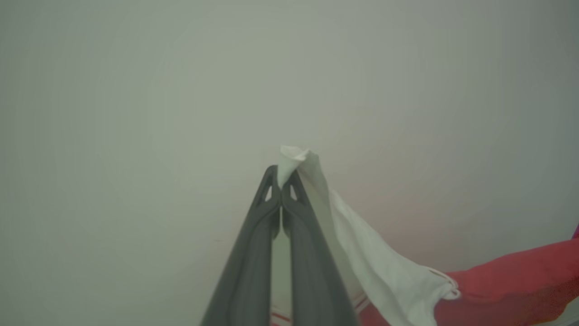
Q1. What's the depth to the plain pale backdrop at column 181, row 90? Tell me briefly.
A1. Estimated at 27.5 cm.

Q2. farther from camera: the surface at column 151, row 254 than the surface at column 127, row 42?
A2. yes

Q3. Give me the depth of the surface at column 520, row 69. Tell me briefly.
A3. Its depth is about 31.4 cm.

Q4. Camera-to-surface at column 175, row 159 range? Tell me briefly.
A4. Roughly 28.8 cm.

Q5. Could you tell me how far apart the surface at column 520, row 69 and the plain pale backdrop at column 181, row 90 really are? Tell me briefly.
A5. That's roughly 48.5 cm.

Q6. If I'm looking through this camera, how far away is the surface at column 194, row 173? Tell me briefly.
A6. Approximately 29.3 cm.

